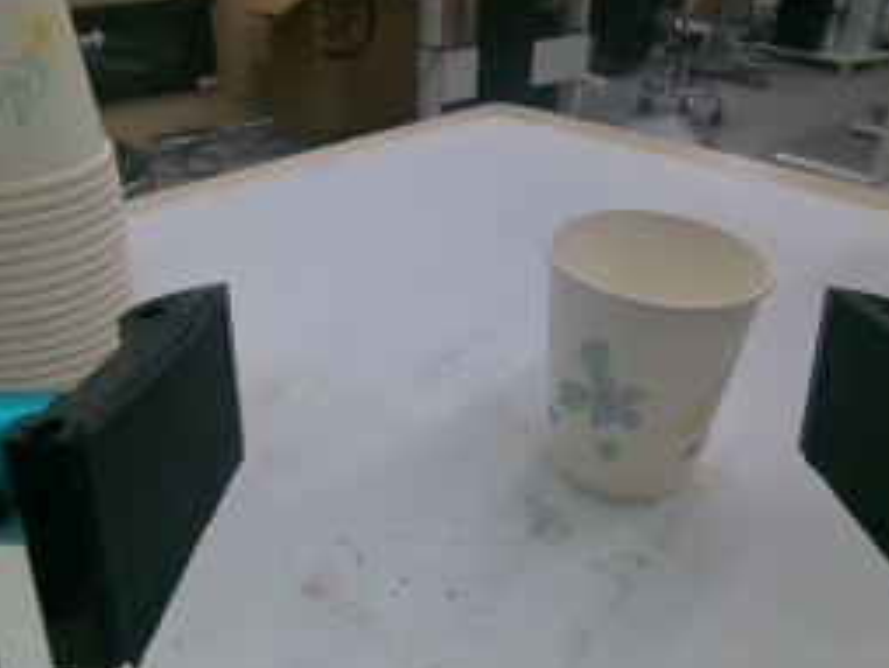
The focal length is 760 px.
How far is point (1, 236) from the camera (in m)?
0.234
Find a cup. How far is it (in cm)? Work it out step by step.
Position in the image: (659, 278)
Edge pixels: (659, 215), (659, 498)
Size in the image = 498 - 215 = 283 px
True size ≈ 9.7 cm
Distance = focal length × true size / size in the image = 760 × 9.7 / 283 = 26.0 cm
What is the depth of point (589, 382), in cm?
23.6
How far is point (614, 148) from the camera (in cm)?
62.5
